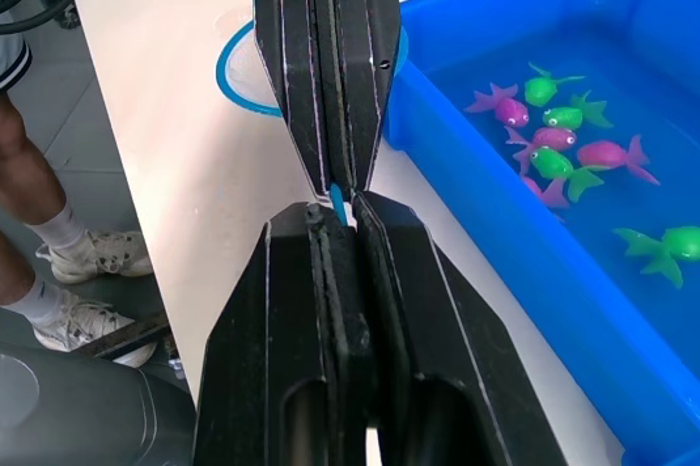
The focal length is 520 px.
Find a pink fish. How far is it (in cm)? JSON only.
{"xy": [509, 110], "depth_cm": 31.2}
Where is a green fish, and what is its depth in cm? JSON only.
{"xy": [690, 244], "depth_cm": 23.8}
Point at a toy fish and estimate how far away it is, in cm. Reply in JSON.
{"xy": [582, 110], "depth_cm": 31.1}
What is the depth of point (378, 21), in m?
0.11
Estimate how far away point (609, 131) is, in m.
0.30
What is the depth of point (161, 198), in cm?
36.3
